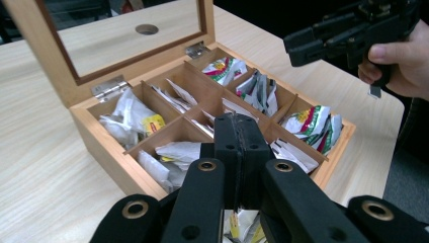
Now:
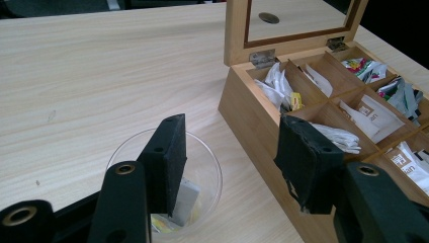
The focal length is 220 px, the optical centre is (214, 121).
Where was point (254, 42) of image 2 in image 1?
[90, 75]
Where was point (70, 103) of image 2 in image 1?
out of view
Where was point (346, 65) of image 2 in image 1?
[212, 68]
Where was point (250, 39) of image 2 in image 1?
[84, 74]
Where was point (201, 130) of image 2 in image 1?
[67, 181]
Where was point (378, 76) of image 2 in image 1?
[241, 72]
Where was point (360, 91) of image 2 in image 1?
[220, 95]
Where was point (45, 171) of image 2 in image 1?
out of view
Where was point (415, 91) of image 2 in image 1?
[271, 81]
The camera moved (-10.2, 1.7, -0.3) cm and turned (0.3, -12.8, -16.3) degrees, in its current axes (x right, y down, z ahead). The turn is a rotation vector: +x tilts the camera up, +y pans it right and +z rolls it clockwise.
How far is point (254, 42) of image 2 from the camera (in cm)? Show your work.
Same point in image 1: (90, 75)
Lens distortion: small
Corrected for the turn = (90, 75) rotated by (-0.3, 12.8, 16.3) degrees = (163, 56)
Parallax in x = 163 − 254 = -91 px
Pixels from centre = 163 − 214 = -51 px
Depth = (focal length × move right − pixels from centre × move ahead) ÷ parallax = (220 × (-10.2) − (-51) × (-0.3)) ÷ (-91) = (-2244 − 15.3) ÷ (-91) = -2259.3 ÷ (-91) = 24.8 cm
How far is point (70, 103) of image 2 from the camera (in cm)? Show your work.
Same point in image 1: out of view, so can't triangulate
Depth by eye ≈ 26.6 cm
